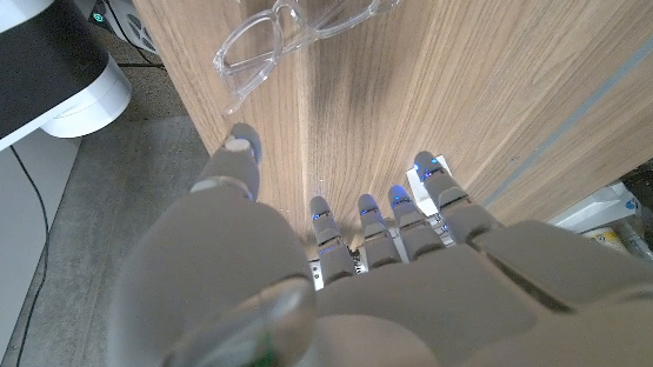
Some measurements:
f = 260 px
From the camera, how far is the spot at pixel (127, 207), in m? From the viewpoint of this photo, the spot at pixel (127, 207) is 1.054m away.
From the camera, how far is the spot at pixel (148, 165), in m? From the viewpoint of this photo, the spot at pixel (148, 165) is 1.164m away.
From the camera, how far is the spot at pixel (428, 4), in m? From the viewpoint of this photo, the spot at pixel (428, 4) is 0.213m away.
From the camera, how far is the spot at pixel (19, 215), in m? From the viewpoint of this photo, the spot at pixel (19, 215) is 0.870m away.
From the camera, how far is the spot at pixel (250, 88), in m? From the viewpoint of this photo, the spot at pixel (250, 88) is 0.242m away.
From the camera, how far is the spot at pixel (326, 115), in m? From the viewpoint of this photo, the spot at pixel (326, 115) is 0.284m away.
